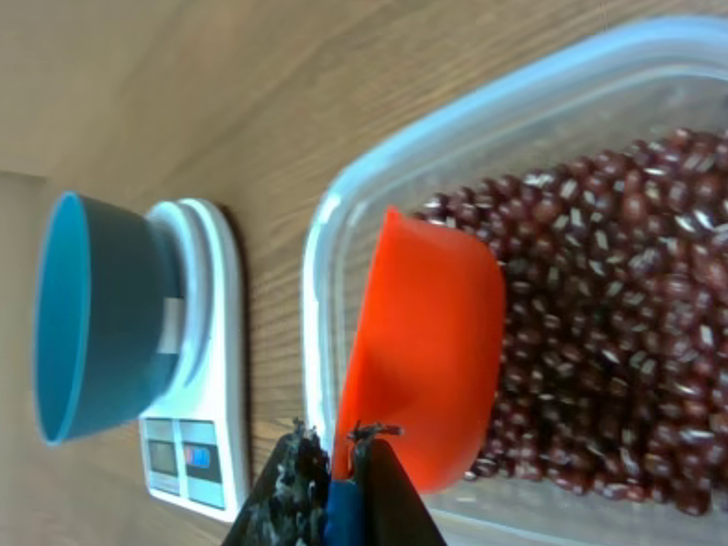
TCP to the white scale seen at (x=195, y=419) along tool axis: 25 centimetres.
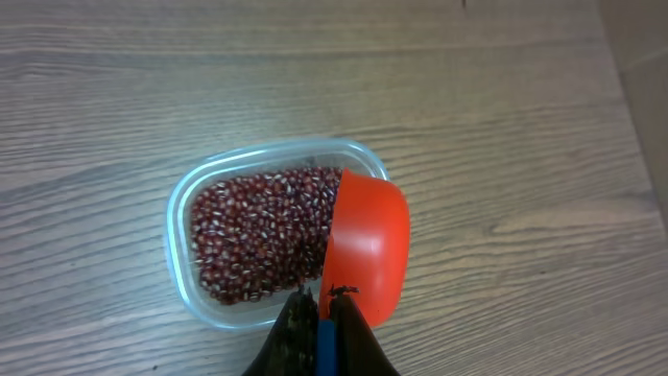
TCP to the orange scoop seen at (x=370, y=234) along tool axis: 3 centimetres.
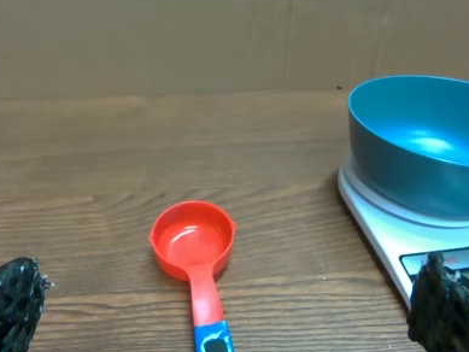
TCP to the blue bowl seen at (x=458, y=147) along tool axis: 28 centimetres.
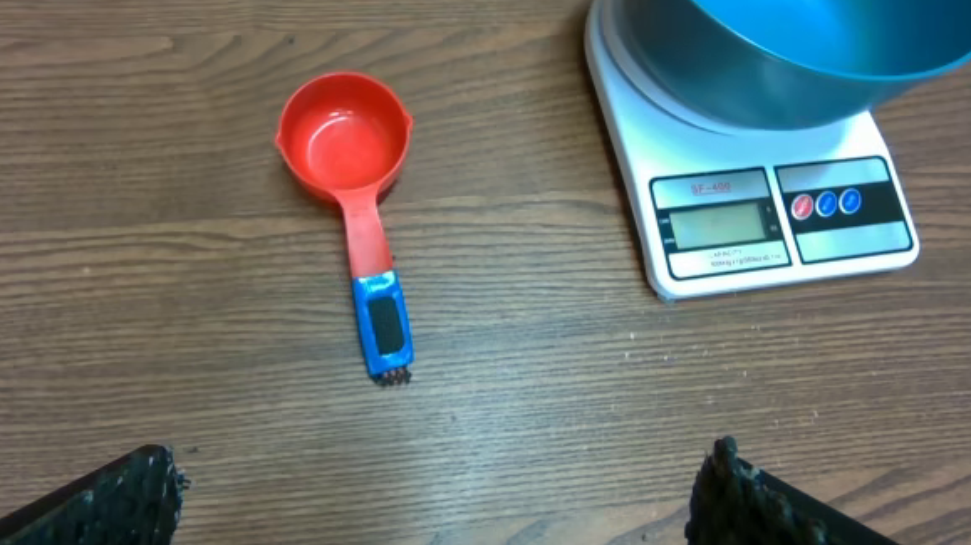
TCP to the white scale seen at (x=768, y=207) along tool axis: 21 centimetres.
